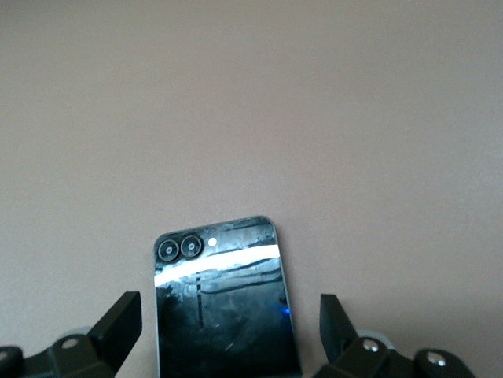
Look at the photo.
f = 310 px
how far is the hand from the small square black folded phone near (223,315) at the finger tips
9 mm

